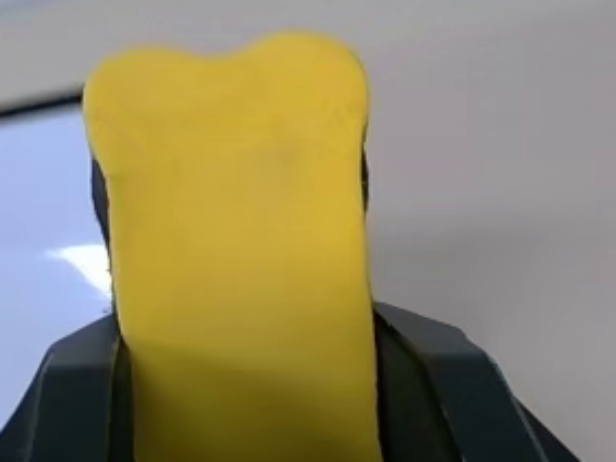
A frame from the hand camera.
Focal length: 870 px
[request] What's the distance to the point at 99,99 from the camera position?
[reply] 0.092 m.
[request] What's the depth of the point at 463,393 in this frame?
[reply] 0.076 m.
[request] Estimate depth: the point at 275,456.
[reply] 0.082 m.
